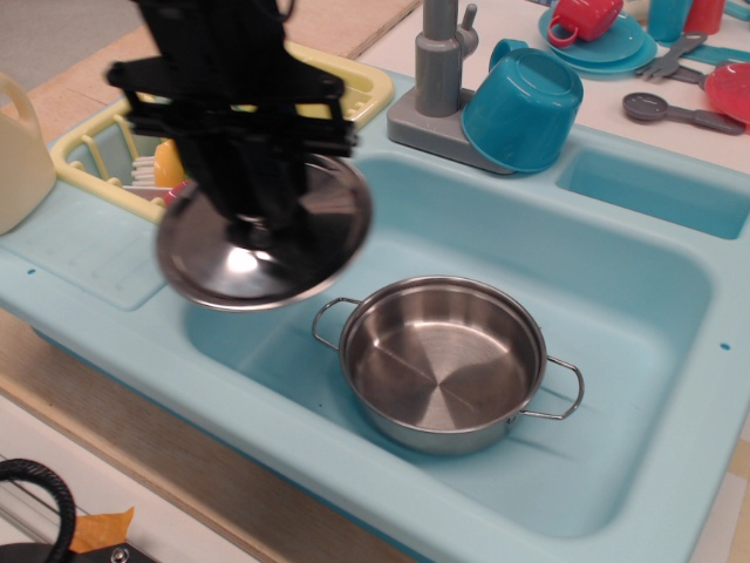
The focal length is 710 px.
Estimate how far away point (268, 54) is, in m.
0.276
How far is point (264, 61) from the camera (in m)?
0.273
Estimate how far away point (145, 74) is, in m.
0.283
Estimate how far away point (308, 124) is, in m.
0.274
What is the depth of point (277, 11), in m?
0.276
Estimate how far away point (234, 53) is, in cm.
25.4
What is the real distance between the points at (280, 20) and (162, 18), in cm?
5.2
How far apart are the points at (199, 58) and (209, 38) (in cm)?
1.1
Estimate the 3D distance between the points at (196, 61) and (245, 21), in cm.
2.3
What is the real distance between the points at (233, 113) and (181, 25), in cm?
4.9
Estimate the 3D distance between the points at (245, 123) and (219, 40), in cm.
4.2
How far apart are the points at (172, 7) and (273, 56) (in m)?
0.047
